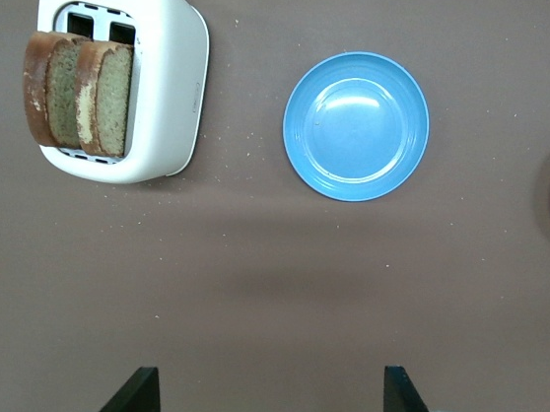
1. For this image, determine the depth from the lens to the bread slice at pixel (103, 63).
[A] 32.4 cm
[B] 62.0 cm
[A]
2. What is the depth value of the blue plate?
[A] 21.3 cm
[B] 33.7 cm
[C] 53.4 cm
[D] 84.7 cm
[C]
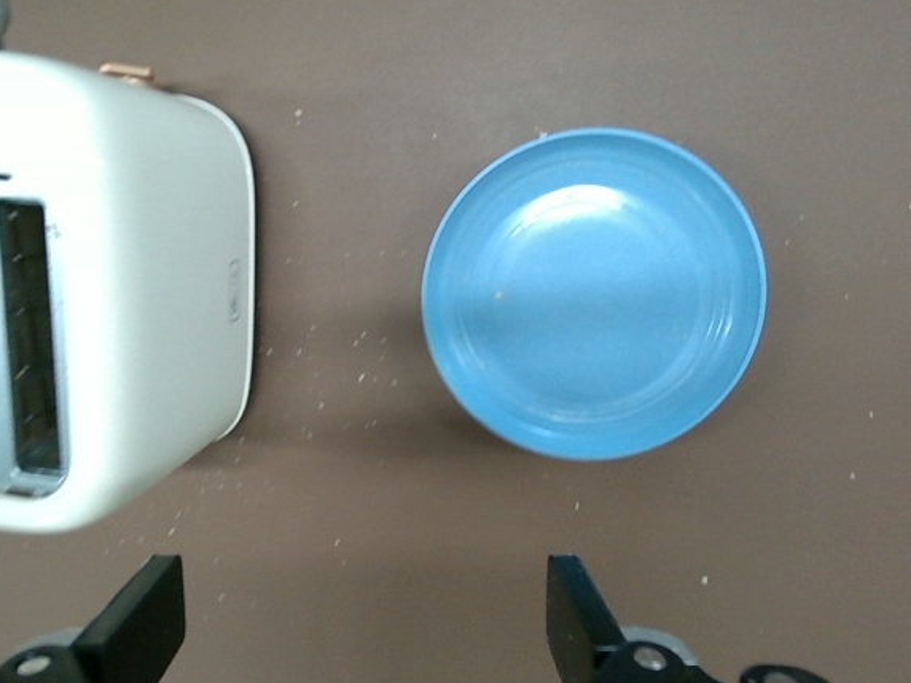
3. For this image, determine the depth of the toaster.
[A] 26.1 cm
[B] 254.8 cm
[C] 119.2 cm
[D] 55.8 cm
[A]
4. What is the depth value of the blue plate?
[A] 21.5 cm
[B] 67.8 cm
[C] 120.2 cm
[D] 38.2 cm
[D]
